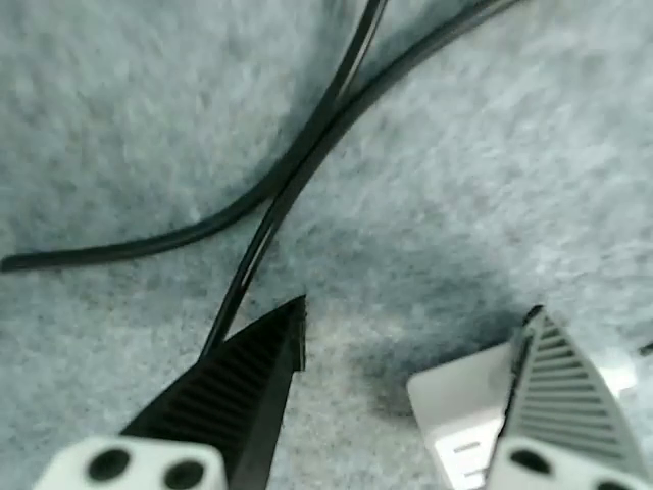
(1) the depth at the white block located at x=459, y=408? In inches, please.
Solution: Somewhere near 4.7 inches.
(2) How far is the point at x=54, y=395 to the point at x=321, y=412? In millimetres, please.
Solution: About 77 millimetres, straight-line.
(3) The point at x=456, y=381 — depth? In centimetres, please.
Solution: Looks like 12.3 centimetres.
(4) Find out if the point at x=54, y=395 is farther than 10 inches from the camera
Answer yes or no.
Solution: No
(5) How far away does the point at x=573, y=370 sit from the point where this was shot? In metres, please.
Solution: 0.093 metres, roughly.
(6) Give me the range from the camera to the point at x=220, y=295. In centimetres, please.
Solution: 11.6 centimetres or so.
